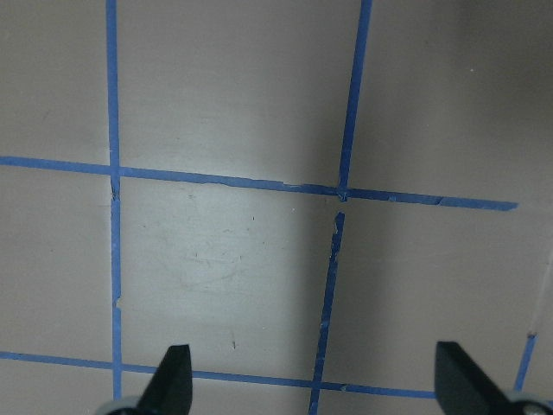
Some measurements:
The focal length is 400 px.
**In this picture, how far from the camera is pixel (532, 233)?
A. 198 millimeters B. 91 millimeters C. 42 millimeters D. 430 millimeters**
D

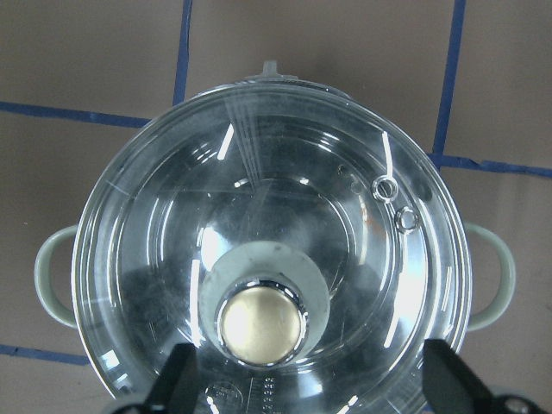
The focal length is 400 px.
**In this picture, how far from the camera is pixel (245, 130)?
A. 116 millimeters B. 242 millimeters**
B

